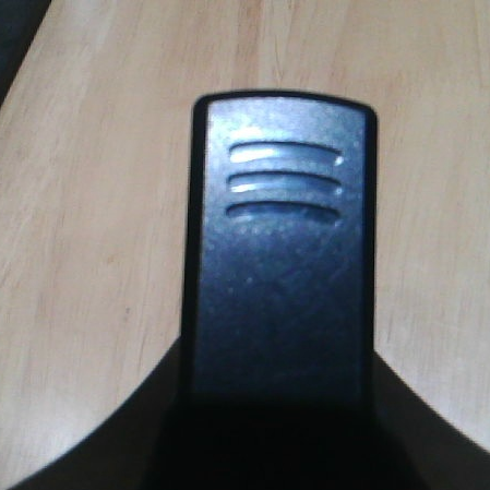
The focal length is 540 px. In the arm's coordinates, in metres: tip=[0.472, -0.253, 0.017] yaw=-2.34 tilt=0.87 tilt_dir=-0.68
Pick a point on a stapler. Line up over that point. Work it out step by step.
Stapler: at (281, 250)
Where the gripper would land: (272, 374)
Error right in the image ≈ 0.005 m
Error up in the image ≈ 0.006 m
Image right, in the arm's axes = (cos(yaw), sin(yaw)) = (cos(-2.34), sin(-2.34)) = (-0.696, -0.718)
Image up, in the arm's axes = (-sin(yaw), cos(yaw)) = (0.718, -0.696)
Move = error right × image right + error up × image up = 0.005 × (-0.696, -0.718) + 0.006 × (0.718, -0.696) = (0.001, -0.008) m
Target = tip + move = (0.472, -0.253) + (0.001, -0.008) = (0.473, -0.261) m
Distance to move = √(0.001² + (-0.008)²) = 0.008 m
Lined up before moving (within 0.02 m)? 0.008 < 0.02, so yes
